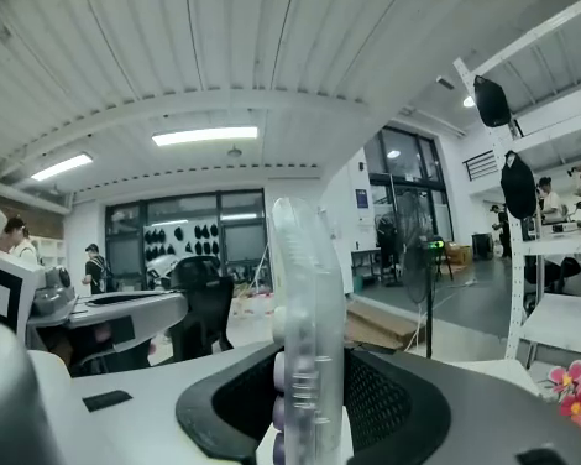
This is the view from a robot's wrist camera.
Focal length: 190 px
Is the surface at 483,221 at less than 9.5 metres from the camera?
yes
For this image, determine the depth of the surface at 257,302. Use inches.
117.7 inches
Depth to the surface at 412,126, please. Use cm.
481.0 centimetres
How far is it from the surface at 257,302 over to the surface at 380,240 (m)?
2.866 metres
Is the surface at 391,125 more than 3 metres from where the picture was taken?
yes
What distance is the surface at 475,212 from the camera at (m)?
4.499 metres
